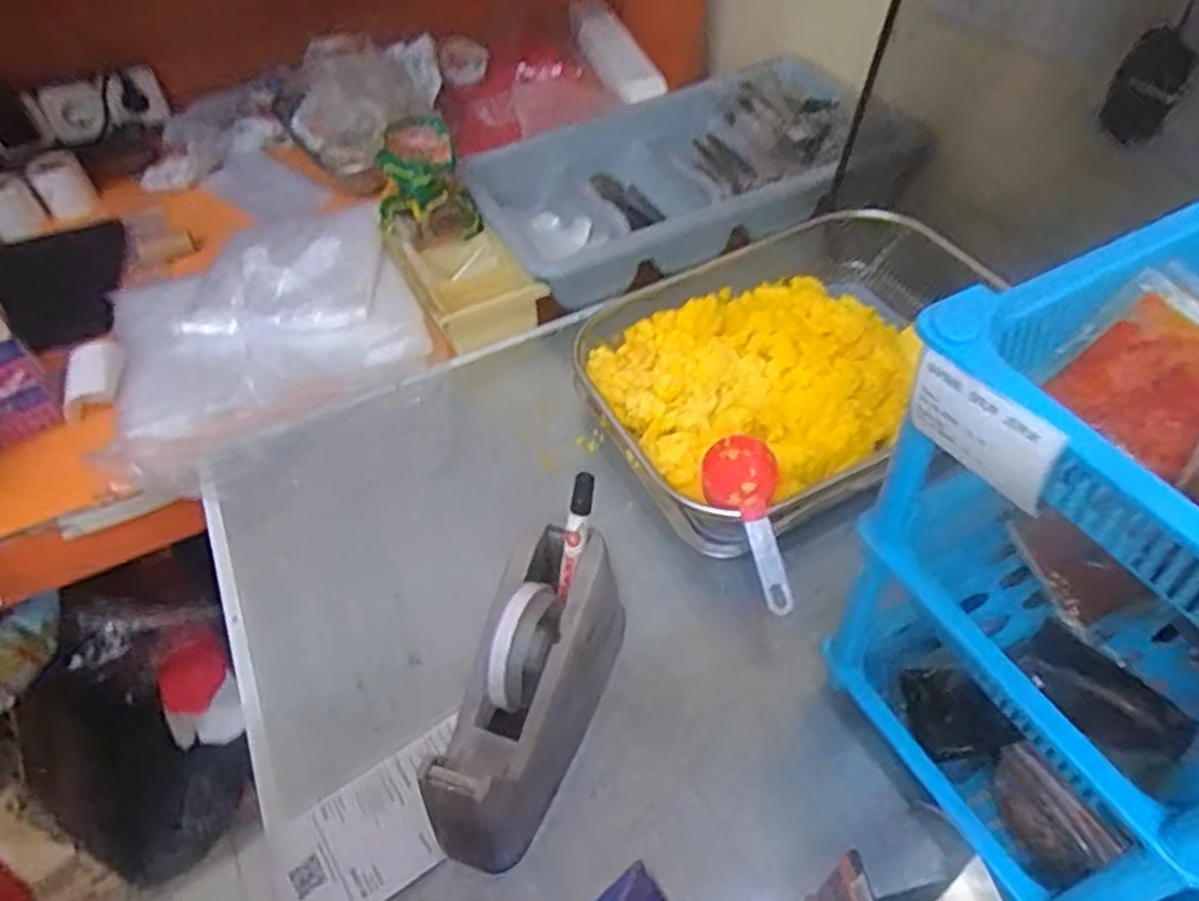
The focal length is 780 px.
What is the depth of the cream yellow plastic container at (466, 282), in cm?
83.8
